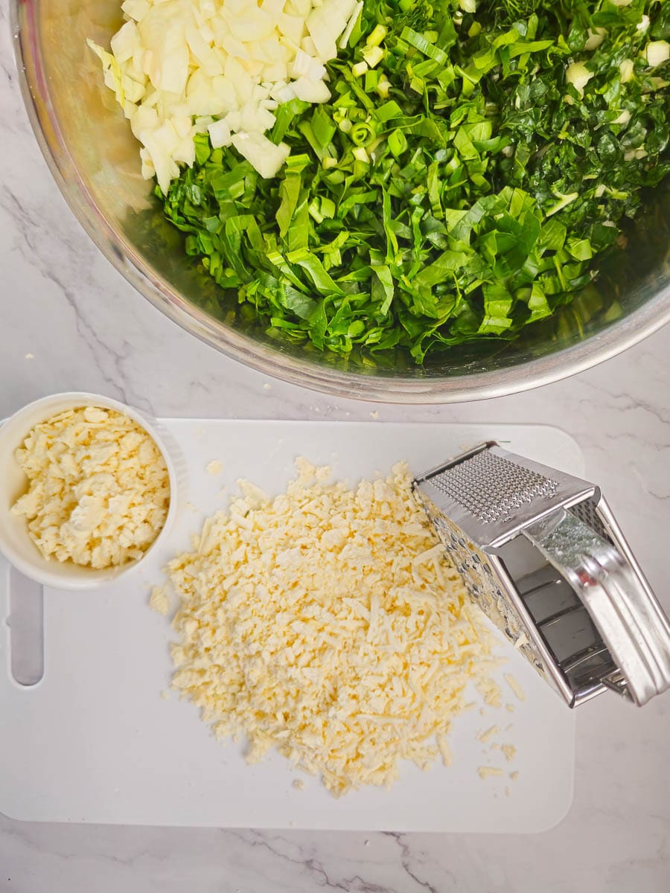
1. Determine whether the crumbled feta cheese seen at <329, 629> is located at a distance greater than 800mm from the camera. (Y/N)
N
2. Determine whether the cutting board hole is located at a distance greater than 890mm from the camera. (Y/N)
N
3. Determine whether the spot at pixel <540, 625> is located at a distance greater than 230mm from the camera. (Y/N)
Y
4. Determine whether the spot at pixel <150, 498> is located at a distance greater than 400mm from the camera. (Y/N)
Y
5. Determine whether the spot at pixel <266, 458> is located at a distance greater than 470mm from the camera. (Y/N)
Y
